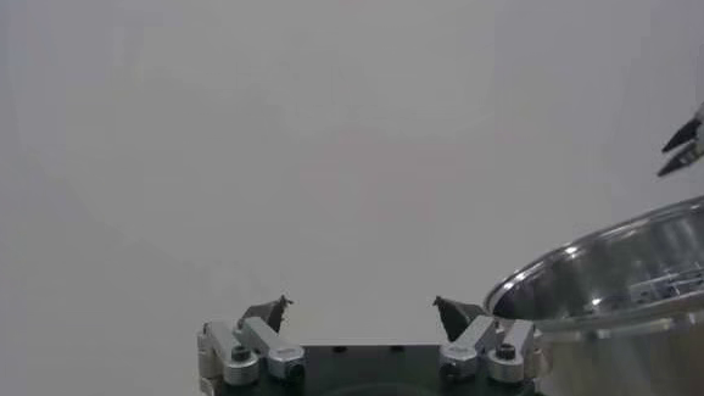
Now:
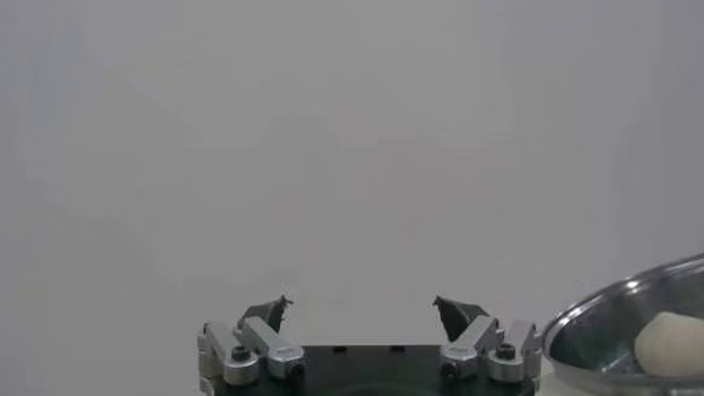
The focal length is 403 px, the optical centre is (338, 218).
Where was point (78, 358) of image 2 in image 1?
[11, 345]
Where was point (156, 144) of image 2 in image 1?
[98, 116]
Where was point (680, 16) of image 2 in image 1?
[617, 7]
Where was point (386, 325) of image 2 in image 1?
[341, 303]
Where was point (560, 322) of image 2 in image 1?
[505, 286]
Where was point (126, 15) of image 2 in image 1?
out of view
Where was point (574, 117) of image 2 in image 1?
[522, 99]
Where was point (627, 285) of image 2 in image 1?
[566, 251]
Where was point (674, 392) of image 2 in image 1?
[600, 332]
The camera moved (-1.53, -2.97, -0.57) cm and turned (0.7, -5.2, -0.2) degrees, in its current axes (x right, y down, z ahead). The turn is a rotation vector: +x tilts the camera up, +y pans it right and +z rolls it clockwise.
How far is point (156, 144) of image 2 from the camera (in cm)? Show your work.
In image 1: (98, 116)
Lens distortion: small
Corrected for the turn = (98, 116) rotated by (-0.7, 5.2, 0.2) degrees = (146, 125)
Disparity in y = 125 - 144 = -19 px
Pixels from centre = 125 - 218 = -93 px
Depth = (focal length * move down - pixels from centre * move ahead) / disparity = (403 * (-2.97) - (-93) * (-0.57)) / (-19) = (-1196.91 - 53.01) / (-19) = -1249.92 / (-19) = 65.8 cm
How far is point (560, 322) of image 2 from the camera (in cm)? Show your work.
In image 1: (505, 286)
Lens distortion: small
Corrected for the turn = (505, 286) rotated by (-0.7, 5.2, 0.2) degrees = (550, 295)
Disparity in y = 295 - 322 = -27 px
Pixels from centre = 295 - 218 = 77 px
Depth = (focal length * move down - pixels from centre * move ahead) / disparity = (403 * (-2.97) - 77 * (-0.57)) / (-27) = (-1196.91 - (-43.89)) / (-27) = -1153.02 / (-27) = 42.7 cm
